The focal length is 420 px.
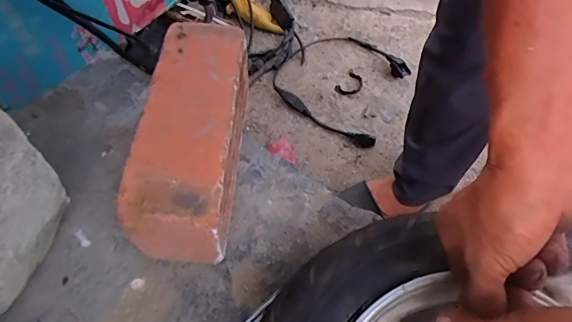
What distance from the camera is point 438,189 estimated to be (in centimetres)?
78.2

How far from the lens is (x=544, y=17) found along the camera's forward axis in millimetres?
230

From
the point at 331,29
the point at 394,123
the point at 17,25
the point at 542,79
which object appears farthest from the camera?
the point at 331,29

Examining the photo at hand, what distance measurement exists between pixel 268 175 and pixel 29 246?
24.5cm

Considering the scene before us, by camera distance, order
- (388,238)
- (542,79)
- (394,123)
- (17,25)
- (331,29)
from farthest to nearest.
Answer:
(331,29)
(394,123)
(17,25)
(388,238)
(542,79)

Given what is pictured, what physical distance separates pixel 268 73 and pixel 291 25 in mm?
154

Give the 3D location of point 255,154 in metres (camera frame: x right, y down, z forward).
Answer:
(-0.037, -0.008, 0.504)

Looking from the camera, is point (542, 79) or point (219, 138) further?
point (219, 138)

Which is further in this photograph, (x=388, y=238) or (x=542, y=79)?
(x=388, y=238)

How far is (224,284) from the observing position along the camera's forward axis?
16.69 inches

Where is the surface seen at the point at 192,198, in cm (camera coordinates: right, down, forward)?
(-7.7, 3.1, 34.3)

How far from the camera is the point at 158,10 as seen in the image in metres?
0.613

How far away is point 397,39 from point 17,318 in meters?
1.066

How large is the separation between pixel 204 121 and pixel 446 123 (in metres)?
0.435

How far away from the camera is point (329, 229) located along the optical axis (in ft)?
1.503

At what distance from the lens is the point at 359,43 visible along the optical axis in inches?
45.17

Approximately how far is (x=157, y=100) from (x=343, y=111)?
2.245ft

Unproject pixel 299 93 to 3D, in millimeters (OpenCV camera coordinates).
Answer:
(35, -168, 1038)

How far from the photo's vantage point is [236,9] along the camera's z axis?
1.105 meters

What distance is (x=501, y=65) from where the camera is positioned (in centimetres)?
24.4

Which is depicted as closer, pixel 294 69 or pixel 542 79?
pixel 542 79

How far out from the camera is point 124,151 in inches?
19.76

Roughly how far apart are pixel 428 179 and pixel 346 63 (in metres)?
0.453
